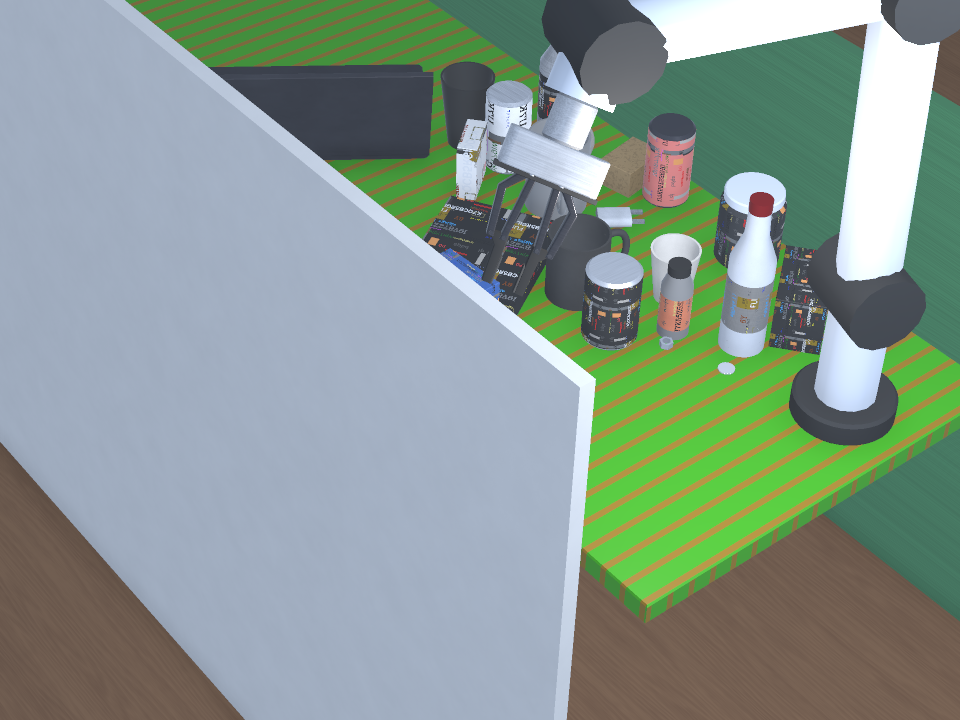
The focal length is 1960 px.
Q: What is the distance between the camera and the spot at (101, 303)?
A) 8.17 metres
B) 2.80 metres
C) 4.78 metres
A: B
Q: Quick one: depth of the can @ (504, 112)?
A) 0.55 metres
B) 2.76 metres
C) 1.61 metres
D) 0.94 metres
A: B
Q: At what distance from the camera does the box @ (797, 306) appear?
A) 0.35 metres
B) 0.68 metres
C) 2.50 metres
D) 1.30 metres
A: C
